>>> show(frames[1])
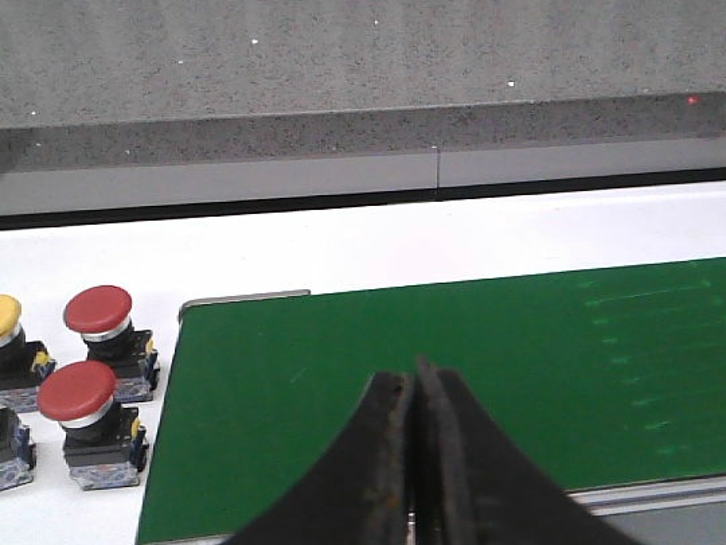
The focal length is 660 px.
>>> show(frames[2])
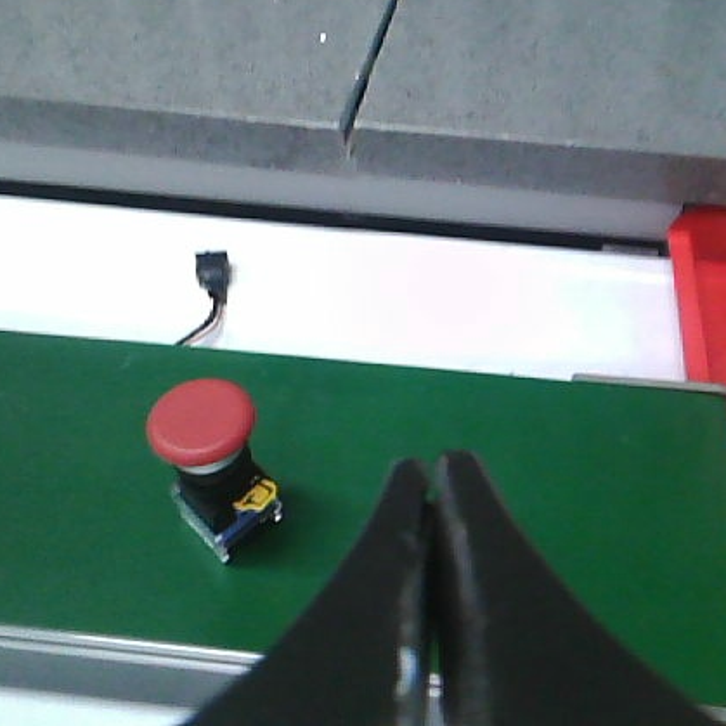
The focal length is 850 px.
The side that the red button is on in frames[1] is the left.
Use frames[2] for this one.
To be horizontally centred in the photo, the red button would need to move right.
